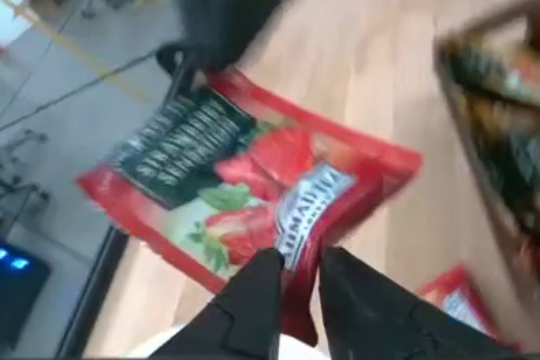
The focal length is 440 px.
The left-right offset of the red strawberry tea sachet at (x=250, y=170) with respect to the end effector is 1.1 centimetres left.
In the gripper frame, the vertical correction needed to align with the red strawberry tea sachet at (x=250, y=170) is 1.5 centimetres up.
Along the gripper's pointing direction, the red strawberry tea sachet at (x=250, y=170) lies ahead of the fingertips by 2.2 centimetres.
